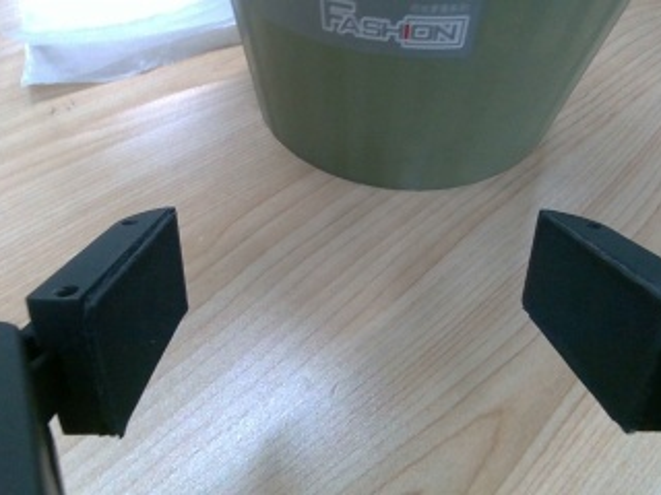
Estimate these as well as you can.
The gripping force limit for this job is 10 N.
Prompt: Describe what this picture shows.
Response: Two open gripper fingers are over a wooden surface, with a green container with a printed label and a whitish plastic-looking item further back.

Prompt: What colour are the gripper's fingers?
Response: The gripper's fingers are black.

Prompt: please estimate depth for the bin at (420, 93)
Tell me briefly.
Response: Looks like 161mm.

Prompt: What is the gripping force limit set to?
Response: 10 N

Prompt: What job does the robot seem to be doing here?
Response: Possibly tabletop pick and place

